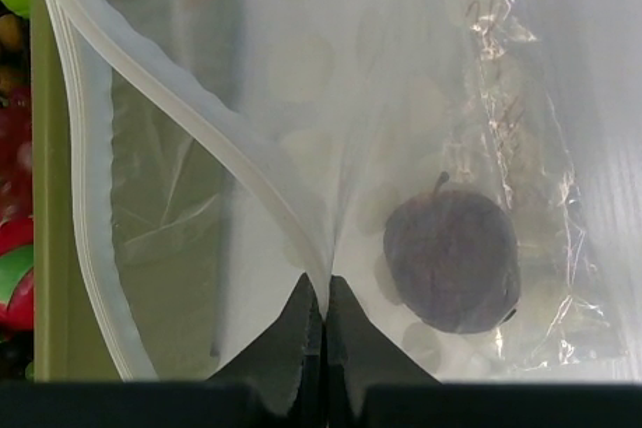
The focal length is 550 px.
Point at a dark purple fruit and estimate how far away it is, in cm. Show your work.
Position in the image: (451, 260)
Edges: (401, 299), (510, 220)
Size in pixels = √((510 − 401)² + (299 − 220)²) = 135 px
Actual size ≈ 6.4 cm
Depth = focal length × actual size / size in pixels = 550 × 6.4 / 135 = 26.1 cm
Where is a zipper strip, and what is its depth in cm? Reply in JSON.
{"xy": [87, 169], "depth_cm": 21.4}
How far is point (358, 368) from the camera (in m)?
0.09
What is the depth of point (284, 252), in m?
0.37
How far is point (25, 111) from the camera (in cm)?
33.9
